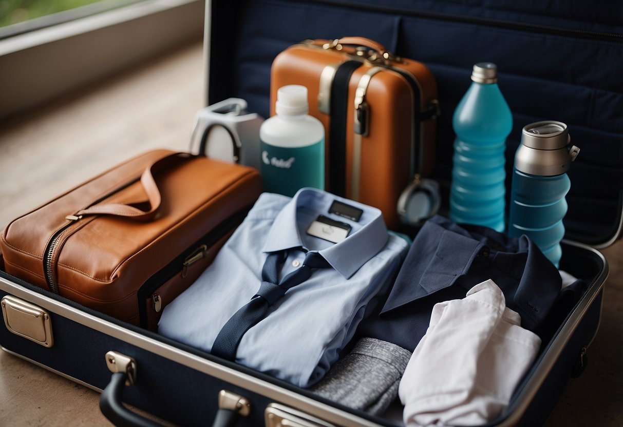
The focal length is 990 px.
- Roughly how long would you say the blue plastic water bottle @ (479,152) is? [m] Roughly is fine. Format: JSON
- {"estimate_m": 0.2}
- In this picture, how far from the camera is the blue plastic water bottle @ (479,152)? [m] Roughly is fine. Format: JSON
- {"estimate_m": 1.4}
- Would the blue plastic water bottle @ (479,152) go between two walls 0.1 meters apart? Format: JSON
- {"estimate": true}
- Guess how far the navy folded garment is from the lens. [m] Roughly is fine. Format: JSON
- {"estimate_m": 1.2}
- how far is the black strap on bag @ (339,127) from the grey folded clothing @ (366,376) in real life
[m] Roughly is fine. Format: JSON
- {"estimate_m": 0.4}
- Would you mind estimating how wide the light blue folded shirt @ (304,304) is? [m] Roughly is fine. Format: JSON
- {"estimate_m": 0.2}
